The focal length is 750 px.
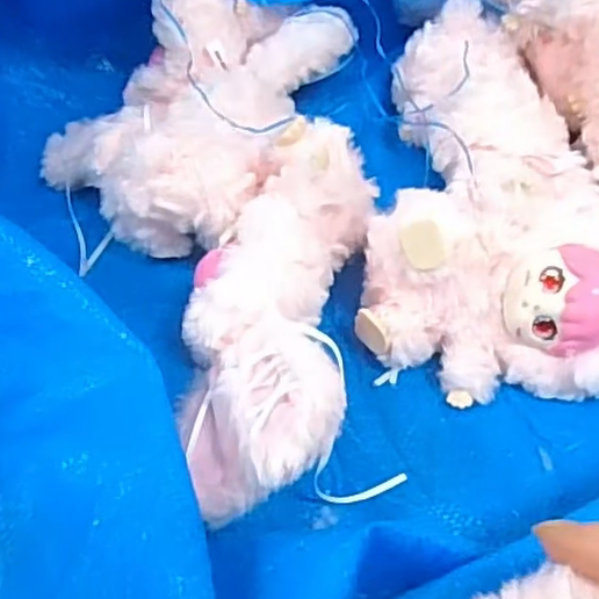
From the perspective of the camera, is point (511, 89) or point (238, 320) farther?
point (511, 89)

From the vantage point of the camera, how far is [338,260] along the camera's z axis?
1.412 feet

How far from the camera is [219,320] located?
0.380 m

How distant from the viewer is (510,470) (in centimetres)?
36.5

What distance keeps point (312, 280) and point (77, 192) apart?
204 millimetres

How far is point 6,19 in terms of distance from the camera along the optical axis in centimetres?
55.8

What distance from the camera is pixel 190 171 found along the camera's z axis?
1.392 feet

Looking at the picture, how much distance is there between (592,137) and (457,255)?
0.469 feet

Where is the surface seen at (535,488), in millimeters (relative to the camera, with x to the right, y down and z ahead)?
(112, 89, 359)

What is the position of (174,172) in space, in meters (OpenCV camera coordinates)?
(-0.071, -0.072, 0.427)

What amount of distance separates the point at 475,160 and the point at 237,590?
28.8 cm

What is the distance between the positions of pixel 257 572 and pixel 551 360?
0.599 ft

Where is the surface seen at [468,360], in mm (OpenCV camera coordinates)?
(88, 32, 395)

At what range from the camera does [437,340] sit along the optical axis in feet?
1.310

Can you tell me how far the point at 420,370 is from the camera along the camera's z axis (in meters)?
0.404

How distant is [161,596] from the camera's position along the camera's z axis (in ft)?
0.918

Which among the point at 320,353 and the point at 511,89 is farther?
the point at 511,89

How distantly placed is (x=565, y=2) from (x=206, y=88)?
22.5 centimetres

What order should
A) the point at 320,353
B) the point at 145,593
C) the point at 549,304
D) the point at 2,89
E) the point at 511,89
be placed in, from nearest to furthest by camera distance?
the point at 145,593 < the point at 320,353 < the point at 549,304 < the point at 511,89 < the point at 2,89

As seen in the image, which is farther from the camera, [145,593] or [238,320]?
[238,320]

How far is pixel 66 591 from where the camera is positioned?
32.7 centimetres

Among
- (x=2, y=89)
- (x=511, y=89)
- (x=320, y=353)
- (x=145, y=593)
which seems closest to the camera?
(x=145, y=593)
